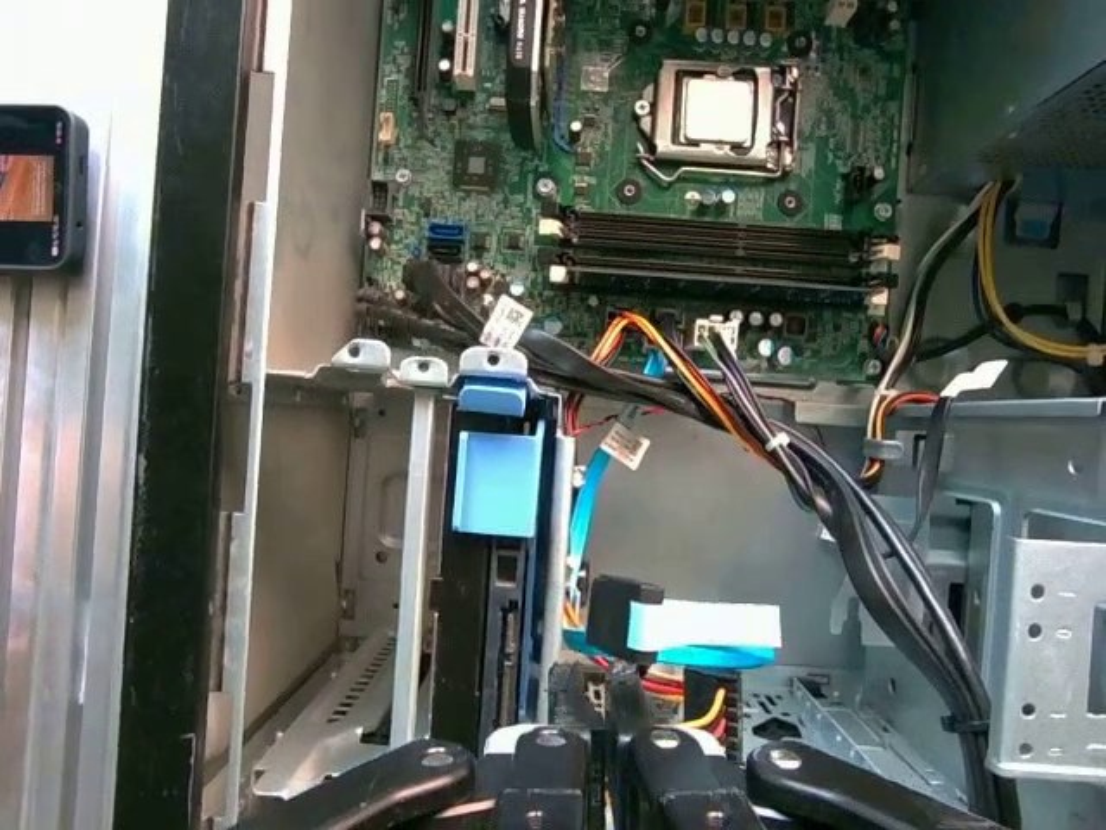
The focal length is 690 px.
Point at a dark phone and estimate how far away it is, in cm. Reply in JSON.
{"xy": [44, 139], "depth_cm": 32.1}
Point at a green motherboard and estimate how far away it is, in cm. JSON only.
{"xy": [800, 121], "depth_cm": 31.5}
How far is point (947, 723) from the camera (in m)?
0.21
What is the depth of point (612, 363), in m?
0.30
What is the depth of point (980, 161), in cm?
28.3
